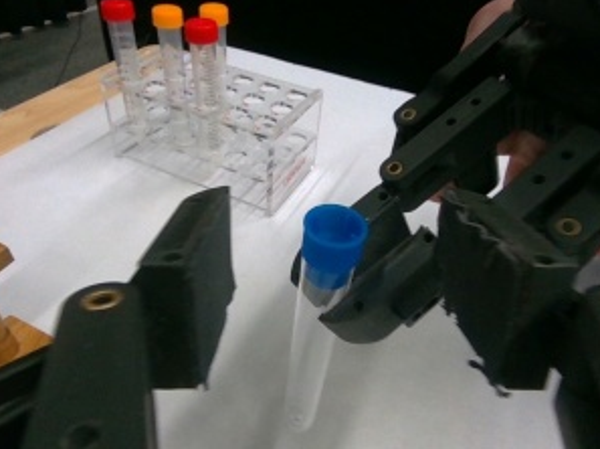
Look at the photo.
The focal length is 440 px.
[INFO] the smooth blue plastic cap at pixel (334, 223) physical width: 1.5cm
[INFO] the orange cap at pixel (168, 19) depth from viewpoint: 31.4cm
